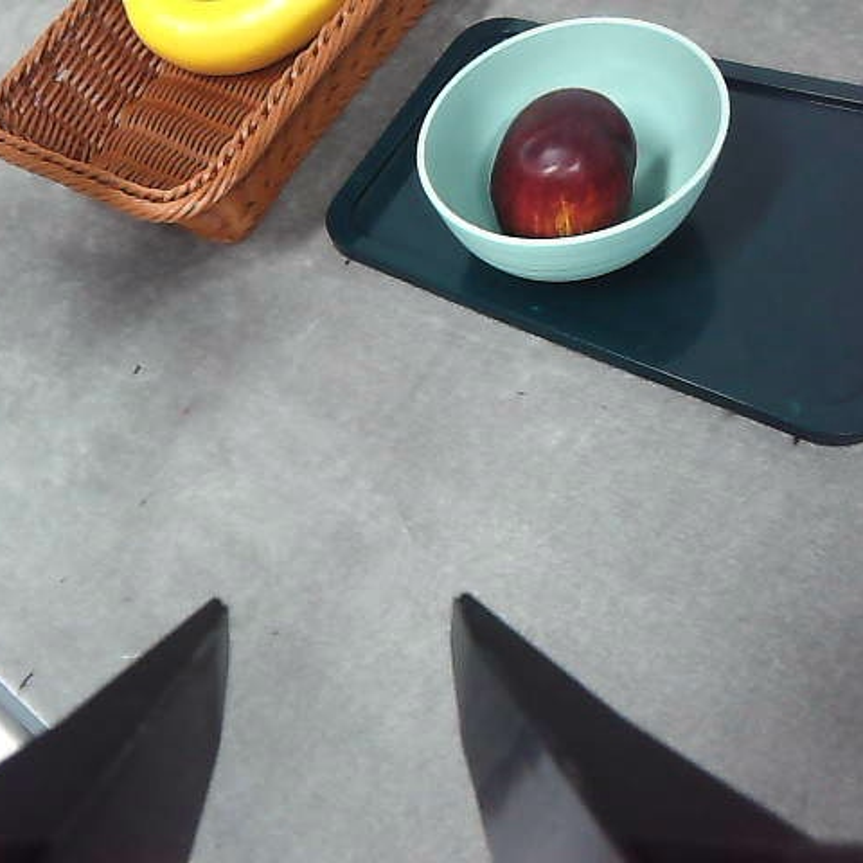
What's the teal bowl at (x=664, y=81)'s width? Approx. 121 millimeters
